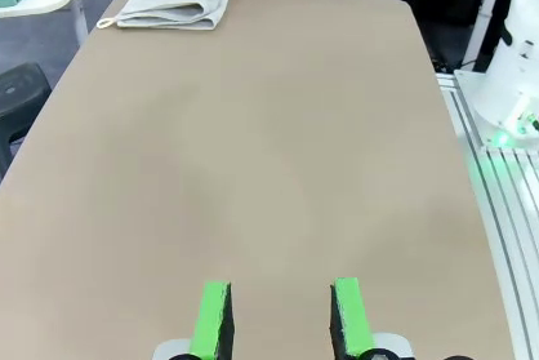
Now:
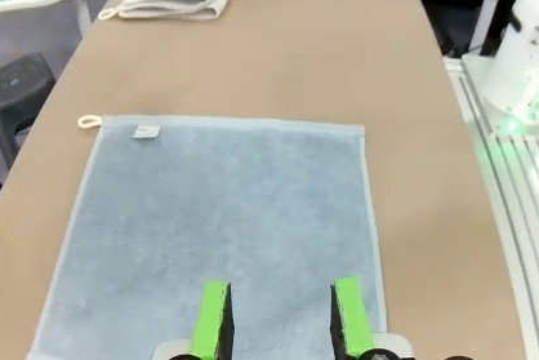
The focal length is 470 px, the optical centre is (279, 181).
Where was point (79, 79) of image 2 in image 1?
[77, 86]
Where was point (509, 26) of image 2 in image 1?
[501, 41]
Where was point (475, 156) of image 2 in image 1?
[465, 167]
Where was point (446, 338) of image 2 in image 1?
[436, 343]
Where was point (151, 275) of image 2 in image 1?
[146, 278]
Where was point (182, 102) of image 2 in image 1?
[178, 111]
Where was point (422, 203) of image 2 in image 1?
[413, 211]
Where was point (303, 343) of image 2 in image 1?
[295, 347]
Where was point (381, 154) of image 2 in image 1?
[373, 164]
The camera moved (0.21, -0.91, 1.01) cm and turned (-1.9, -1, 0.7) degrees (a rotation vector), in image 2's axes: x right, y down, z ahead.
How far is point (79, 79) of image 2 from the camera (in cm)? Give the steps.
Match in image 1: (77, 86)
Lens distortion: too large to triangulate
Depth ≈ 65.8 cm
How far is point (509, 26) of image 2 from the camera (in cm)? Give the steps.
Match in image 1: (501, 41)
Lens distortion: too large to triangulate
Depth ≈ 75.4 cm
